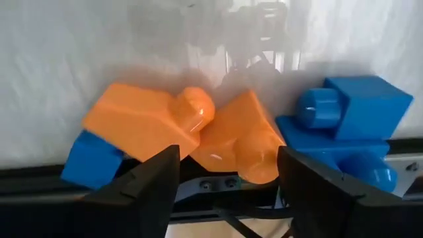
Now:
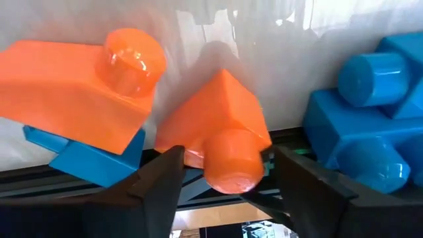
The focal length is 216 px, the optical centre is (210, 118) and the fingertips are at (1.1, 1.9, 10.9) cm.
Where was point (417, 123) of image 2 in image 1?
[351, 144]
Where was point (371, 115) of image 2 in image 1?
[319, 136]
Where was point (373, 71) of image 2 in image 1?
[315, 99]
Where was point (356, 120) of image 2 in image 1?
[308, 139]
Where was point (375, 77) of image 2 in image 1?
[317, 104]
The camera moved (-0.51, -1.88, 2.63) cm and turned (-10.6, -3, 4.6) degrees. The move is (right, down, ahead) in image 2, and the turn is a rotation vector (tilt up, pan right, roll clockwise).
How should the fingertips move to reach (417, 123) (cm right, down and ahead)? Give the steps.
Same point in image 1: (351, 144)
Lens distortion: small
Corrected for the turn = (351, 144) rotated by (10.6, 3, -4.6) degrees = (368, 92)
Disparity in x = 368 - 417 = -49 px
Pixels from centre = 368 - 210 = 158 px
Depth = (focal length · move right - pixels from centre · move ahead) / disparity = (216 · (-0.51) - 158 · 2.63) / (-49) = (-110.16 - 415.54) / (-49) = -525.7 / (-49) = 10.7 cm
Right of the camera ≈ 10.4 cm
Down from the camera ≈ 0.3 cm
From the fingertips = (right, down, depth) - fingertips = (10.4, 0.3, 10.7) - (1.1, 1.9, 10.9) = (9.3, -1.6, -0.2) cm
If I closed now, would that point be between the fingertips? no
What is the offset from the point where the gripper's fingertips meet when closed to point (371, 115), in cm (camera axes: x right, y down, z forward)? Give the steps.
Same point in image 1: (319, 136)
Lens distortion: small
Corrected for the turn = (319, 136) rotated by (10.6, 3, -4.6) degrees = (334, 86)
Disparity in x = 334 - 371 = -37 px
Pixels from centre = 334 - 210 = 124 px
Depth = (focal length · move right - pixels from centre · move ahead) / disparity = (216 · (-0.51) - 124 · 2.63) / (-37) = (-110.16 - 326.12) / (-37) = -436.28 / (-37) = 11.8 cm
Right of the camera = (x - centre x) · depth / focal length = (371 - 210) · 11.8 / 216 = 8.8 cm
Down from the camera = (y - centre y) · depth / focal length = (115 - 118) · 11.8 / 216 = -0.2 cm
From the fingertips = (right, down, depth) - fingertips = (8.8, -0.2, 11.8) - (1.1, 1.9, 10.9) = (7.7, -2.1, 0.9) cm
If I closed now, would that point be between the fingertips? no
